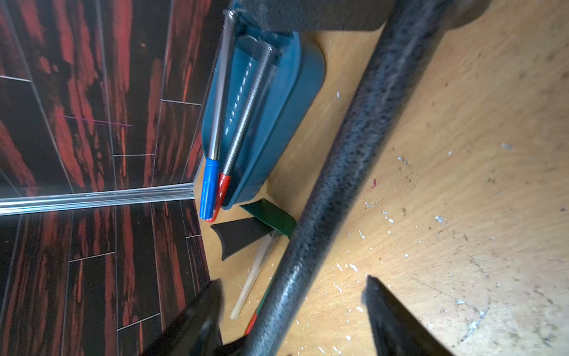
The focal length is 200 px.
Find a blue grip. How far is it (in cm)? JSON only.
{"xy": [212, 165], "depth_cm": 37.6}
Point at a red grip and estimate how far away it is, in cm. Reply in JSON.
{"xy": [224, 178], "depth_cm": 39.6}
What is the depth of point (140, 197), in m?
0.827
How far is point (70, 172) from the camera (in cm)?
61.6
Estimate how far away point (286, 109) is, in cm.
27.1
